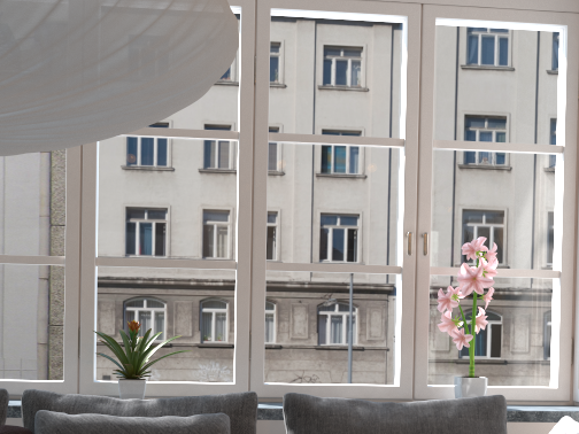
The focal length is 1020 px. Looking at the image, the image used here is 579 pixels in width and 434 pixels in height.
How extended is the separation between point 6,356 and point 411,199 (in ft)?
187

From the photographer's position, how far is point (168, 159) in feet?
197

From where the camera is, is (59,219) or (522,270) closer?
(522,270)

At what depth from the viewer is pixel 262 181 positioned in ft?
13.9

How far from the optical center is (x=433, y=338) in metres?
53.6

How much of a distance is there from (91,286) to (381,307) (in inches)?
2096

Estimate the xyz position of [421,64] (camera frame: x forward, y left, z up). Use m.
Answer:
(4.36, -0.55, 0.63)

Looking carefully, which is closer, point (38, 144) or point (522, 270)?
point (38, 144)

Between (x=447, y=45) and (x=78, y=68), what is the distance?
55.2 metres

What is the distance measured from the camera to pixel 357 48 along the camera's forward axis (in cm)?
5874

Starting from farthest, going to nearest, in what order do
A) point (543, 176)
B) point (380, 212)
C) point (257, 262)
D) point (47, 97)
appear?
point (380, 212), point (543, 176), point (257, 262), point (47, 97)

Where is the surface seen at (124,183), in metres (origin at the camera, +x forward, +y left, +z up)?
(60.15, 9.58, 1.90)

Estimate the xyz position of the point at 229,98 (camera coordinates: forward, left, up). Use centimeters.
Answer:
(5984, 344, 671)

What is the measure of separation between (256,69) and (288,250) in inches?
2131

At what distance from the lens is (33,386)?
159 inches

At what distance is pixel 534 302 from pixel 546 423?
1970 inches

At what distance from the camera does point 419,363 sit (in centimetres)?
421

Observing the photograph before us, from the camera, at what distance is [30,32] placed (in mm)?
1438

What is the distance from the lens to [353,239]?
5772 centimetres

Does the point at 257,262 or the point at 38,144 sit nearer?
the point at 38,144

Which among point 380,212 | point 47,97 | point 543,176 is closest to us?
point 47,97

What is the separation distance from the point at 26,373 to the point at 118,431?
57114 mm

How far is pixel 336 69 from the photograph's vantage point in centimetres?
5890
